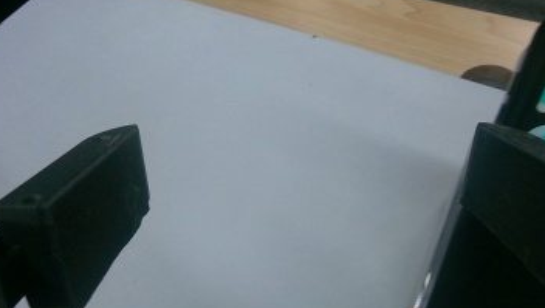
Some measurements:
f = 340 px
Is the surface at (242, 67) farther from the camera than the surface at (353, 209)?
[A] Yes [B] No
A
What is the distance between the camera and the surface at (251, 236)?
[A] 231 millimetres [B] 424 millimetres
A
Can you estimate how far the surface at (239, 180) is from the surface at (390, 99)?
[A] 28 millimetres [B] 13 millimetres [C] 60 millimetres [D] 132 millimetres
D
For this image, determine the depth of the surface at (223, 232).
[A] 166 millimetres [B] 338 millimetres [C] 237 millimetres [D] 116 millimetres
C
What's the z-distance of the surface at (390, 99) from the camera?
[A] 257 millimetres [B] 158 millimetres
A
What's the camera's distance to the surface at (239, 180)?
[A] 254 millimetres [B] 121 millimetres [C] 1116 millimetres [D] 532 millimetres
A
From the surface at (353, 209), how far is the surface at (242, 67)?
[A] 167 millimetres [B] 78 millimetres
A
